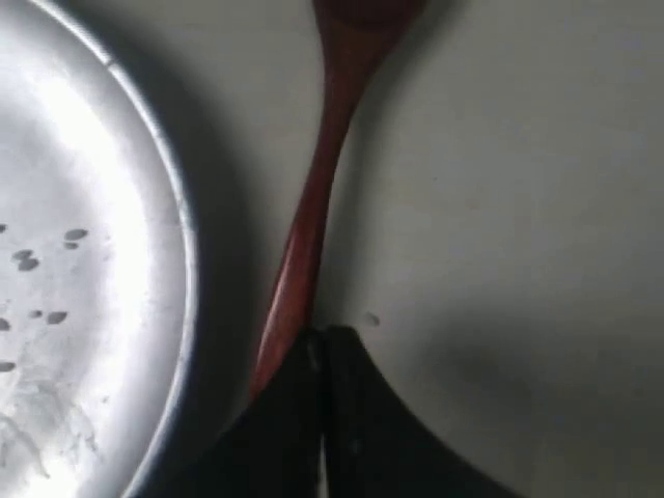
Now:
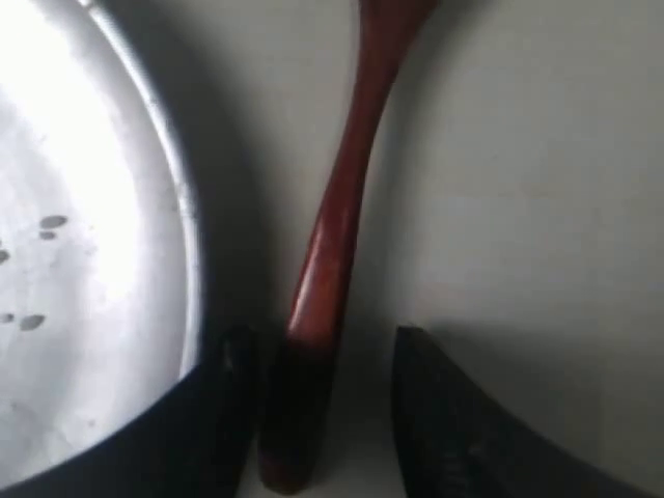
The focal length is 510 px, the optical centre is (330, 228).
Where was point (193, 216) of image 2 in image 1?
[191, 225]
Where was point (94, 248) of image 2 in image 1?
[111, 255]
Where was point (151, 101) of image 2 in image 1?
[158, 135]
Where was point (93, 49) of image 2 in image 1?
[111, 96]
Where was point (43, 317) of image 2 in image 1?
[66, 314]
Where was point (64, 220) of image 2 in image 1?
[85, 233]
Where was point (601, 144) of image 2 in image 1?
[522, 165]
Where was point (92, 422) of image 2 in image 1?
[105, 399]
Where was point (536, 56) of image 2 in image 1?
[467, 96]
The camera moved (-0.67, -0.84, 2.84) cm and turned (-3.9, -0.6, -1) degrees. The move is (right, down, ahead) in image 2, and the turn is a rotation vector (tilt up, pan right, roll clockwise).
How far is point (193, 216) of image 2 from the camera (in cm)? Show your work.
Same point in image 1: (191, 225)
Lens distortion: small
Corrected for the turn = (191, 225) rotated by (3.9, 0.6, 1) degrees = (197, 188)
Disparity in y = 188 − 216 = -28 px
Pixels from centre = 188 − 228 = -40 px
Depth = (focal length × move down − pixels from centre × move ahead) / disparity = (510 × (-0.84) − (-40) × 2.84) / (-28) = (-428.4 − (-113.6)) / (-28) = -314.8 / (-28) = 11.2 cm
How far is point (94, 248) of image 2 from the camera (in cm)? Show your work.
Same point in image 1: (111, 255)
Lens distortion: small
Corrected for the turn = (111, 255) rotated by (3.9, 0.6, 1) degrees = (117, 216)
Disparity in y = 216 − 248 = -32 px
Pixels from centre = 216 − 228 = -12 px
Depth = (focal length × move down − pixels from centre × move ahead) / disparity = (510 × (-0.84) − (-12) × 2.84) / (-32) = (-428.4 − (-34.08)) / (-32) = -394.32 / (-32) = 12.3 cm
